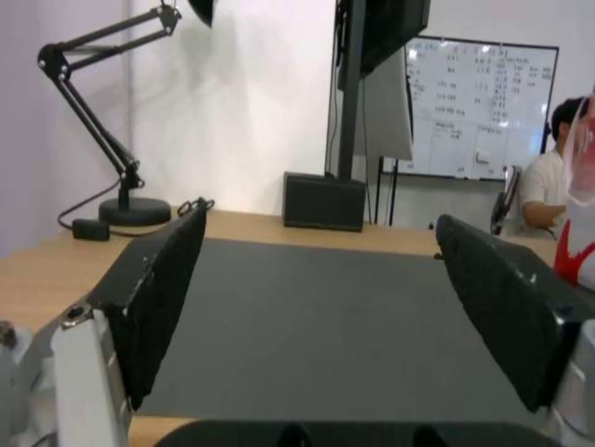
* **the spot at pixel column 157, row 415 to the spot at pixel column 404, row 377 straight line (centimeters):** 20.6
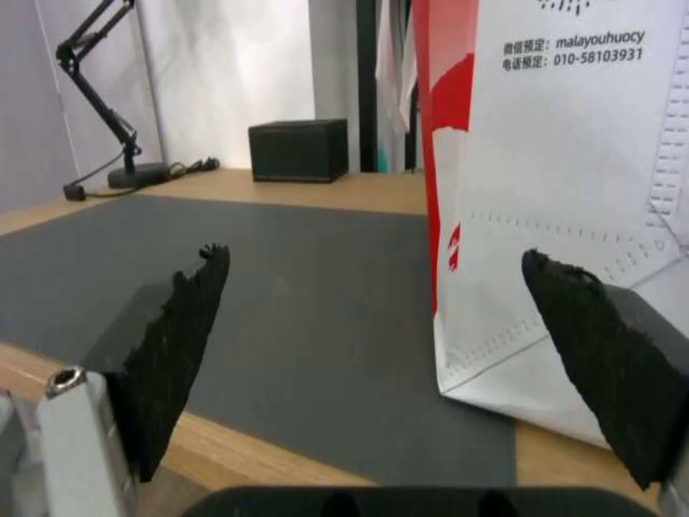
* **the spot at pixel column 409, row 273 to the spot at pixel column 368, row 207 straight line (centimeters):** 22.8
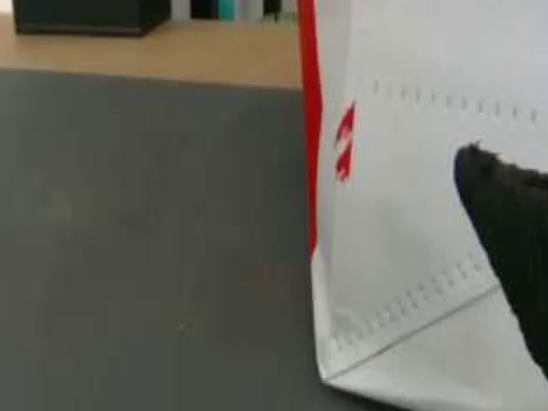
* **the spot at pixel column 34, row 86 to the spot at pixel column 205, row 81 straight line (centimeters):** 18.4
